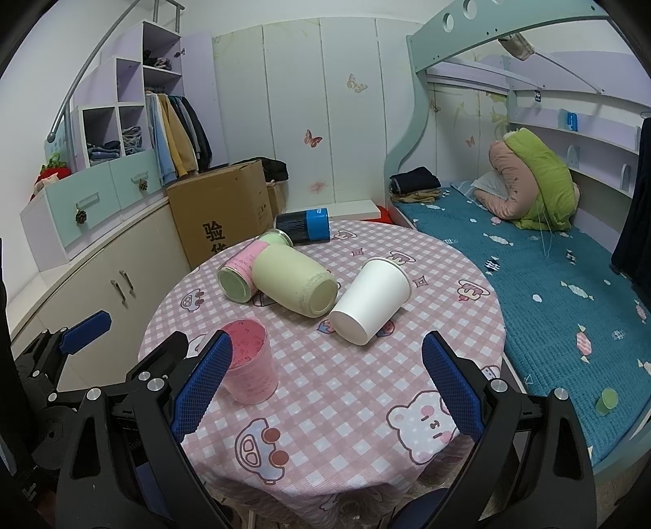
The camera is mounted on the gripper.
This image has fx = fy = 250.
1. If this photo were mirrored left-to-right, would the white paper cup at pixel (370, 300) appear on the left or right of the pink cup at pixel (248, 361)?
left
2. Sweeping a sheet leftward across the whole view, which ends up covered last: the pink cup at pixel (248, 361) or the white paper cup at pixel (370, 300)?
the pink cup
